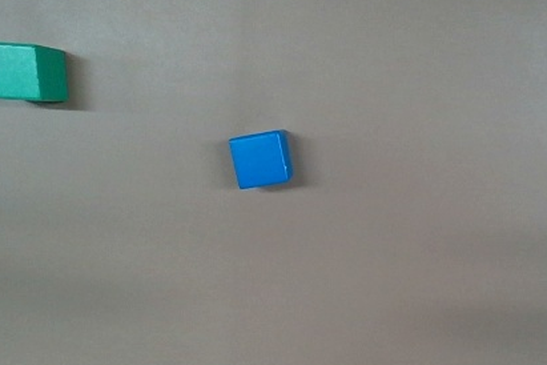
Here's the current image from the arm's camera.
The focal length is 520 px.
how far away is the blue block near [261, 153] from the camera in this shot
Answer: 491 mm.
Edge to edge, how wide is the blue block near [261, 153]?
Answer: 52 mm.
